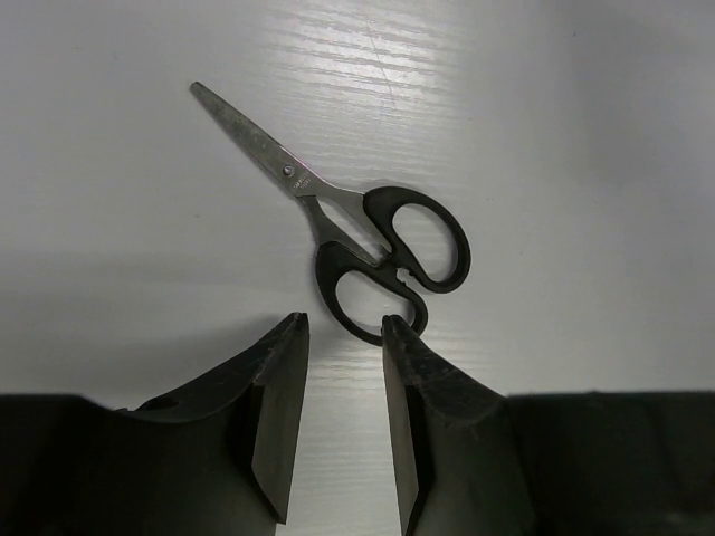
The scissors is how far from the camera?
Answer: 161 mm
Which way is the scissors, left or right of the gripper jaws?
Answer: right
